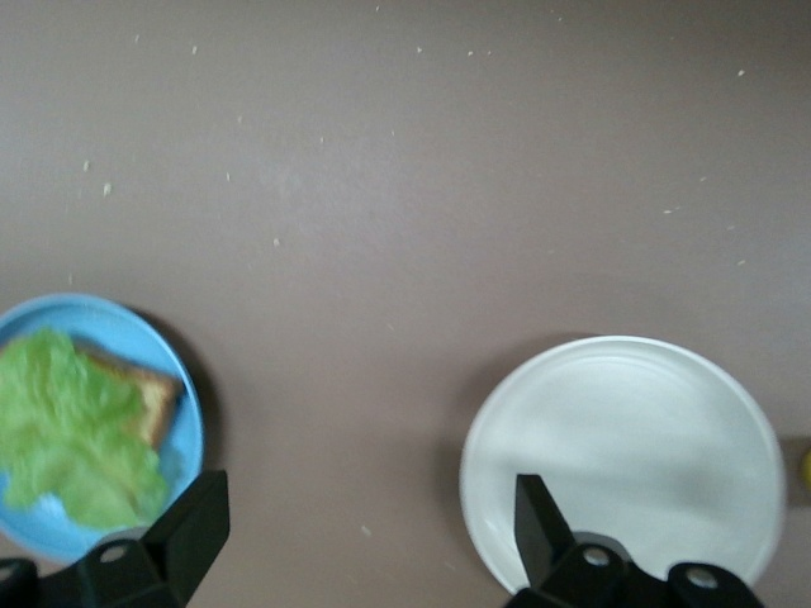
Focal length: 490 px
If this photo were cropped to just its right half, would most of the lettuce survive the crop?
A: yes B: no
B
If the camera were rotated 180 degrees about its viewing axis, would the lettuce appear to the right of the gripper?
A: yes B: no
A
